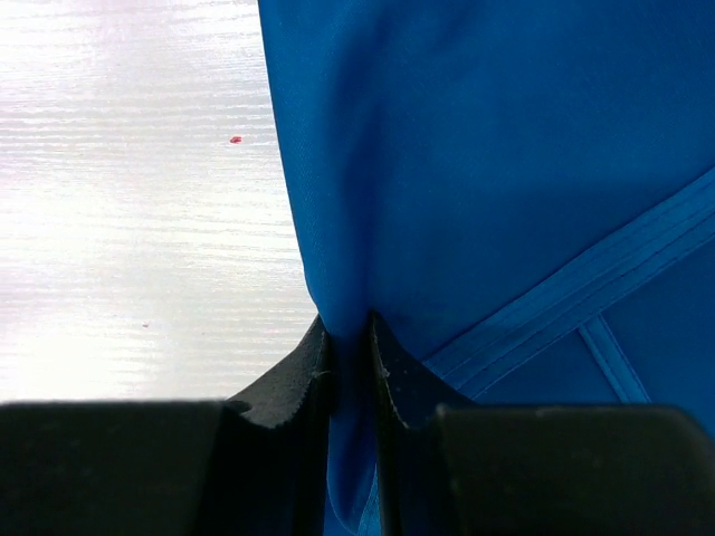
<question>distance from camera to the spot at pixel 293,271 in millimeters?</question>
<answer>150 millimeters.</answer>
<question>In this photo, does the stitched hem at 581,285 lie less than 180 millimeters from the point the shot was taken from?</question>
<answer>Yes.</answer>
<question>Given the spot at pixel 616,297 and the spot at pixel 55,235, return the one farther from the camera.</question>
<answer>The spot at pixel 55,235.</answer>
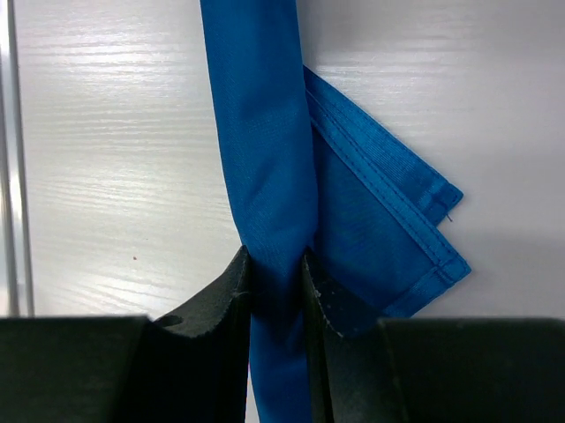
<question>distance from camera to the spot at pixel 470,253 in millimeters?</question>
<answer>129 millimeters.</answer>
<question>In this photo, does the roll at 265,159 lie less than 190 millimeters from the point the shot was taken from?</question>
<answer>Yes.</answer>
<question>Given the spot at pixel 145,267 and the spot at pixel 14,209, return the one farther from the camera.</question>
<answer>The spot at pixel 14,209.</answer>
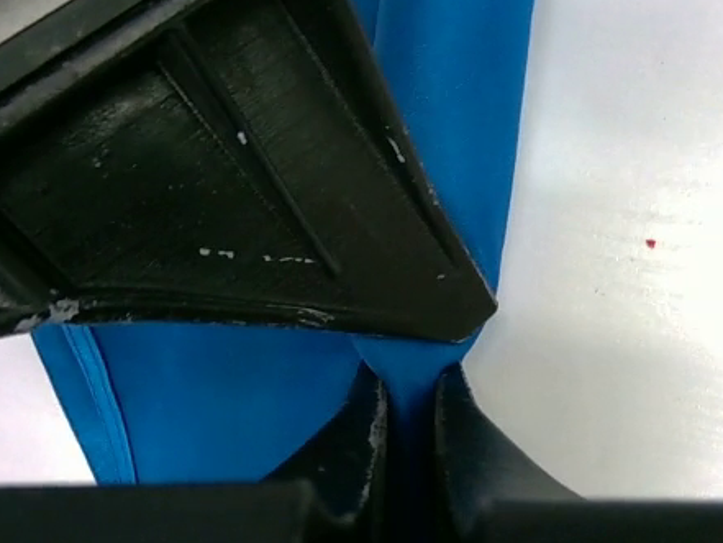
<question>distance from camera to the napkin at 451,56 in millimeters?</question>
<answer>152 millimeters.</answer>
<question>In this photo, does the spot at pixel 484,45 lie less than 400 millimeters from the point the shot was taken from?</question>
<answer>Yes.</answer>
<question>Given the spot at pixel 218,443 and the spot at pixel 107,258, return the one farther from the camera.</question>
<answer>The spot at pixel 218,443.</answer>
